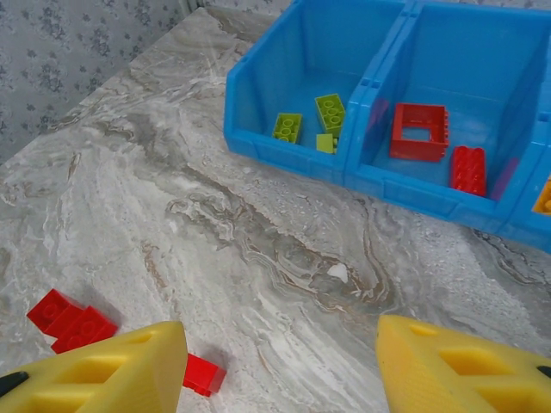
Would it be wrong to deny that the small lime green four-stud brick at pixel (289, 122) is to the right of the red lego at pixel (414, 116), from the camera's perspective? Answer in JSON.
Answer: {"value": "no"}
Suppose the image is cut in two down the middle and only the left piece is saved. Is the red lego at pixel (414, 116) in the saved piece? Answer in JSON.
Answer: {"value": "no"}
